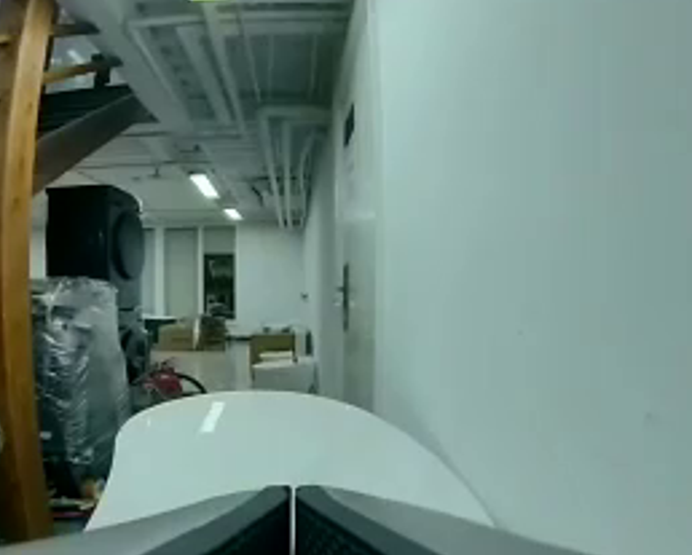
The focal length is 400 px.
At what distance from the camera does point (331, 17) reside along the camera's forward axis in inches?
65.58

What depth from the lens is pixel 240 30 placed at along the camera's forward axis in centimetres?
170.9

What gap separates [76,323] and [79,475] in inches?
26.70

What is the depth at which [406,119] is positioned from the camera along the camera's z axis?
895 millimetres

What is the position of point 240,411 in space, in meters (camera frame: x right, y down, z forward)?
(-0.238, 0.306, 0.878)

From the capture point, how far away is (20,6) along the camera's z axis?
96.3 centimetres

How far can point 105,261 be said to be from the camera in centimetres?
217.2

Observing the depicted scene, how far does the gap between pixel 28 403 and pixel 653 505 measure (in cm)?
151.3

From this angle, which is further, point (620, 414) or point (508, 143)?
point (508, 143)

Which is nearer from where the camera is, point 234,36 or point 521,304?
point 521,304

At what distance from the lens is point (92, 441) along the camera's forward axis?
4.950ft

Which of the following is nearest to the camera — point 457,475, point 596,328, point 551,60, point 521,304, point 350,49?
point 596,328

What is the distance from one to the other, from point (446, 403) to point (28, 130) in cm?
143.5

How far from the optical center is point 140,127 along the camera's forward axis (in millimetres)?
2846

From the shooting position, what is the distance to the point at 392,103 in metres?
1.001

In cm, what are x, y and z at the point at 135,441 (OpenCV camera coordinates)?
(-39.4, 31.1, 67.5)

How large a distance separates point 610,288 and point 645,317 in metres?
0.045

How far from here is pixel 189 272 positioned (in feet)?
13.239

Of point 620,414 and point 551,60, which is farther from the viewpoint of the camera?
point 551,60

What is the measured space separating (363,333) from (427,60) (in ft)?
3.172

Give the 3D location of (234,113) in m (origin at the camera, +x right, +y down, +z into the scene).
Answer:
(-0.726, -1.107, 2.584)

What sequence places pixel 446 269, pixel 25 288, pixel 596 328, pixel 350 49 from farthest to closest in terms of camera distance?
pixel 350 49
pixel 25 288
pixel 446 269
pixel 596 328

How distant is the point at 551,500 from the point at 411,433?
484mm
